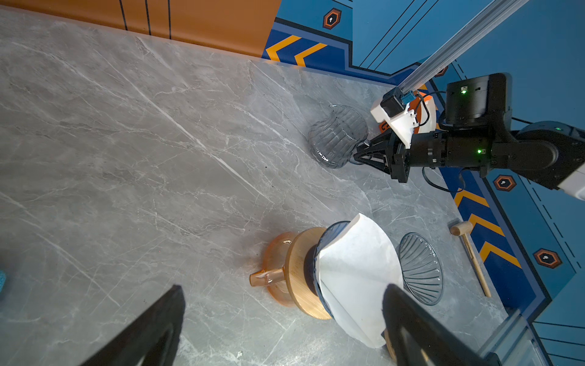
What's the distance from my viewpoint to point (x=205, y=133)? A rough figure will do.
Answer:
Approximately 35 centimetres.
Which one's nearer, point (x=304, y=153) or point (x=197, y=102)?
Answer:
Point (x=197, y=102).
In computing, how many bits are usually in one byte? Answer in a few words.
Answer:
Eight bits
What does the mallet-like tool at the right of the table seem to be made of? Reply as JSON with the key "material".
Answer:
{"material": "wood"}
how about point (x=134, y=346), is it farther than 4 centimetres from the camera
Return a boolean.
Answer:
True
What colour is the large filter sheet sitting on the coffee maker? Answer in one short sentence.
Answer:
The filter sheet is white.
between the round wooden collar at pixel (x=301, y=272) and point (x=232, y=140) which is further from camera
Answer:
Point (x=232, y=140).
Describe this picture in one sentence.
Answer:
A black robot arm reaches over a grey marbled surface holding a ribbed clear cup, near what looks like a pour-over coffee set with a paper filter and a small mallet.
